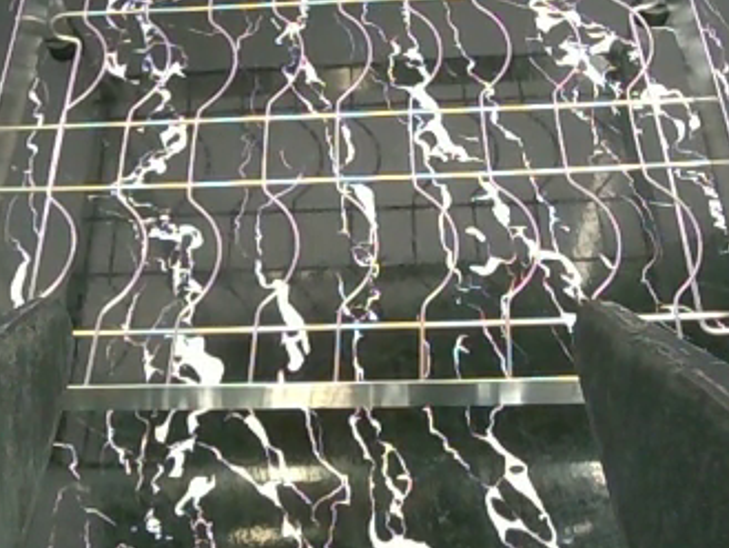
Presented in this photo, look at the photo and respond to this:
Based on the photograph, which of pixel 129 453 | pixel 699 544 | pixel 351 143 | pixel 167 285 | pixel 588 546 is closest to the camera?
pixel 699 544

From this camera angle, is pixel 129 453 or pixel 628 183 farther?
pixel 628 183

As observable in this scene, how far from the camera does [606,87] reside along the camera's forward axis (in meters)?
0.509

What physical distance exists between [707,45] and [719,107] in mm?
50

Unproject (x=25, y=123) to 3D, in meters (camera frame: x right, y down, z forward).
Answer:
(-0.210, -0.093, 0.523)

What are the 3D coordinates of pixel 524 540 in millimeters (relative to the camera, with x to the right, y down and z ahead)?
(71, 119, 397)

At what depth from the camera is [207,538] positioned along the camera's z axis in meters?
0.406

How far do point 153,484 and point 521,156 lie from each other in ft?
0.865

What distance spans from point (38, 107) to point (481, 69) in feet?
0.907

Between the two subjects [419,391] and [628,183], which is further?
[628,183]

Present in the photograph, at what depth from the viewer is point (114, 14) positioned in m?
0.562

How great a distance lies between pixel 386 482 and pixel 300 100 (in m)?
0.234

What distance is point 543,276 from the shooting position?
0.456 m

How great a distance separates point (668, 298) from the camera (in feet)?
1.463

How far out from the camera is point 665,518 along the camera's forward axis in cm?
11.6

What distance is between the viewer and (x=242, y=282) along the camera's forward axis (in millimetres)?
465

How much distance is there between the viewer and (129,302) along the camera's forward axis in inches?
18.26

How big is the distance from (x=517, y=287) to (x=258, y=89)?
0.661 ft

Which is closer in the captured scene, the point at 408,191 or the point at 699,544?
the point at 699,544

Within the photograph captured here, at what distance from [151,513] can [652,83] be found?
365 millimetres

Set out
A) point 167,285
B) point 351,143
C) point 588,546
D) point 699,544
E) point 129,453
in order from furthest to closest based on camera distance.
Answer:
1. point 351,143
2. point 167,285
3. point 129,453
4. point 588,546
5. point 699,544

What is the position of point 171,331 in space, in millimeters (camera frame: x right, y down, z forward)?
(-101, 30, 453)

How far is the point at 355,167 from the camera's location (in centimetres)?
49.5
